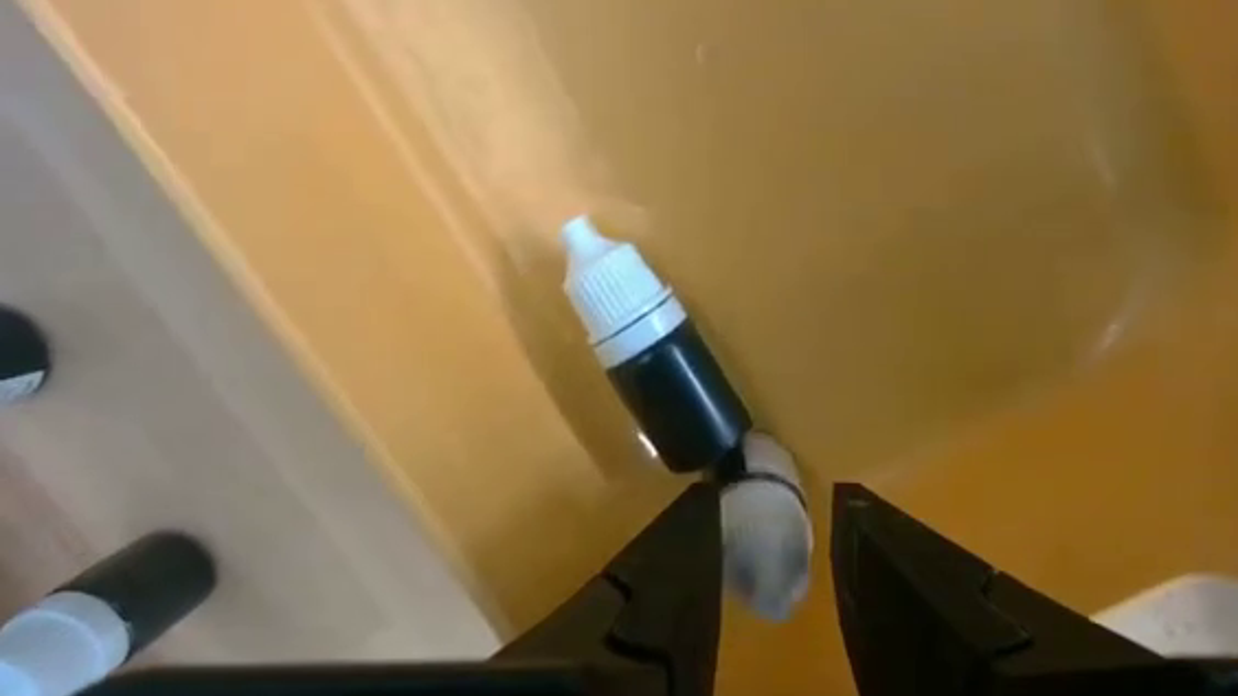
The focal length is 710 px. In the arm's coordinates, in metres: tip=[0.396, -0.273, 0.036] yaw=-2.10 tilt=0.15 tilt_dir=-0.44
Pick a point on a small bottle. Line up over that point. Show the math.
Small bottle: pixel (650, 367)
Going straight down, the gripper lands at: (777, 486)
Offset right in the picture ≈ -0.021 m
Offset up in the picture ≈ 0.019 m
Picture right, in the arm's axes = (cos(yaw), sin(yaw)) = (cos(-2.10), sin(-2.10)) = (-0.505, -0.863)
Picture up, in the arm's axes = (-sin(yaw), cos(yaw)) = (0.863, -0.505)
Move = offset right * picture right + offset up * picture up = -0.021 * (-0.505, -0.863) + 0.019 * (0.863, -0.505) = (0.027, 0.009) m
New position = tip + move = (0.396, -0.273) + (0.027, 0.009) = (0.423, -0.264) m
Length of the move = sqrt(0.027^2 + 0.009^2) = 0.028 m
Already lined up (within 0.02 m)? 0.028 >= 0.02, so no
